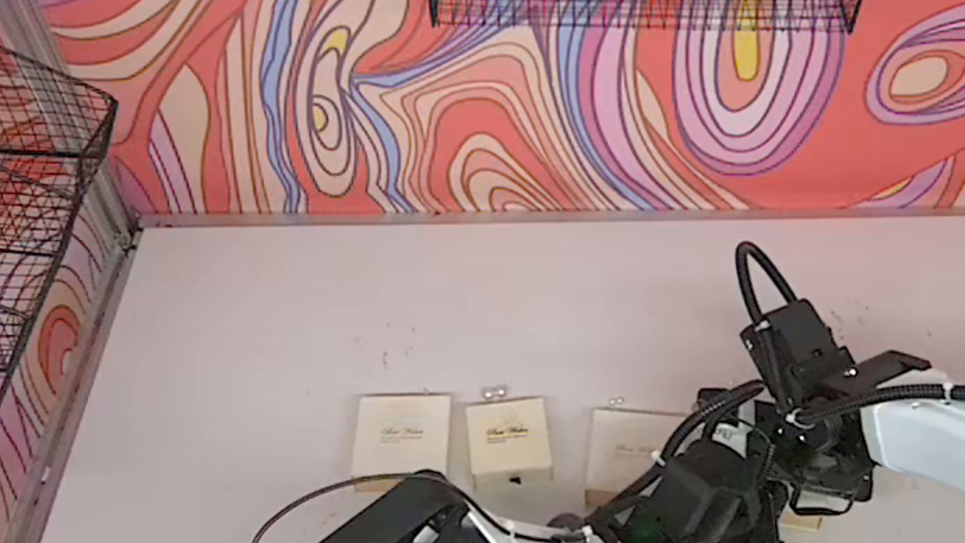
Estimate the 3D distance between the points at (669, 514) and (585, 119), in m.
0.56
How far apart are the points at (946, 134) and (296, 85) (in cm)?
73.6
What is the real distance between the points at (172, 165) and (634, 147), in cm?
54.1
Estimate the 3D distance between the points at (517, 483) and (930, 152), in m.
0.63
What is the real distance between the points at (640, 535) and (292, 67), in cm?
64.8
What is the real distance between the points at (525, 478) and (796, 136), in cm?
51.7
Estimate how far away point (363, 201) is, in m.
1.24
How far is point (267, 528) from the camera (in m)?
0.54
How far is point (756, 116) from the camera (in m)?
1.16
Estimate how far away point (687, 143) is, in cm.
119.0
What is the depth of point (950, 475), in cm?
63.6
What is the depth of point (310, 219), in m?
1.26
